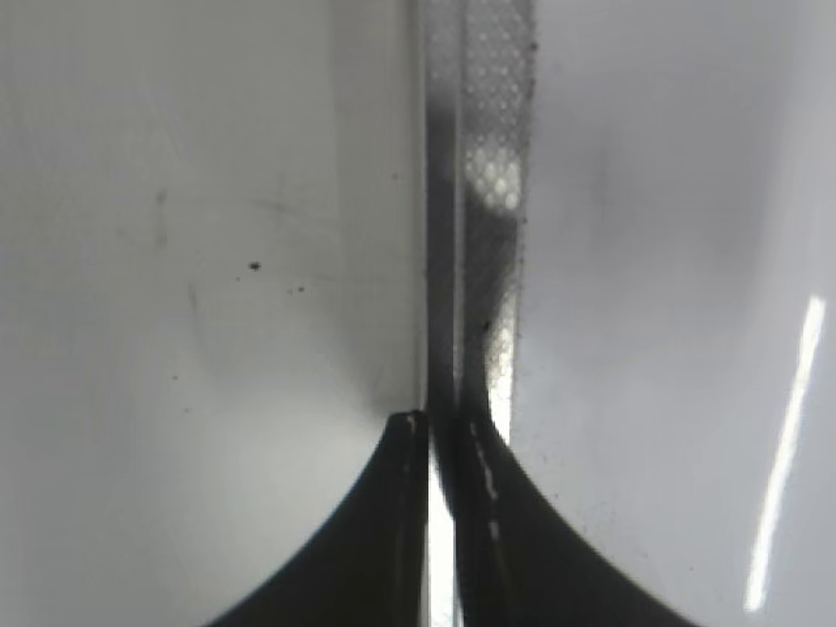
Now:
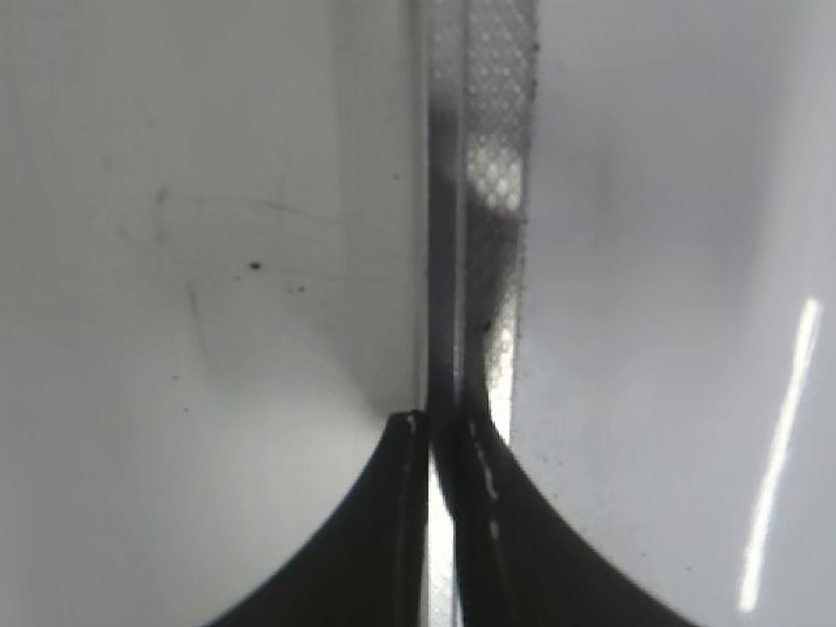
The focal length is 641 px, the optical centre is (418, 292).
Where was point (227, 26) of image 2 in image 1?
[224, 28]
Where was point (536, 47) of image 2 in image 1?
[534, 47]
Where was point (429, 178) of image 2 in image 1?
[426, 178]
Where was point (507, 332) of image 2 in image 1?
[506, 332]
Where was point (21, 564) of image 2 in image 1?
[27, 565]
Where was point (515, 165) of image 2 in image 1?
[513, 164]
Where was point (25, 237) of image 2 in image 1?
[25, 240]
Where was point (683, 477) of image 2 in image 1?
[685, 474]
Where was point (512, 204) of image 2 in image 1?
[511, 203]
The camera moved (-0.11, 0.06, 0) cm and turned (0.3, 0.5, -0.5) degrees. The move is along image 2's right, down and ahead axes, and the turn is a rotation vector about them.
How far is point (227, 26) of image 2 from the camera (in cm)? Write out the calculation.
Match in image 1: (224, 28)
Lens distortion: small
Corrected for the turn = (224, 28) rotated by (-0.3, -0.5, 0.5) degrees = (221, 30)
Parallax in x = 221 - 227 = -6 px, too small to triangulate
Depth: about 10.0 cm
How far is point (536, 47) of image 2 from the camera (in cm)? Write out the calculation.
Match in image 1: (534, 47)
Lens distortion: small
Corrected for the turn = (534, 47) rotated by (-0.3, -0.5, 0.5) degrees = (530, 52)
Parallax in x = 530 - 536 = -6 px, too small to triangulate
Depth: about 10.0 cm
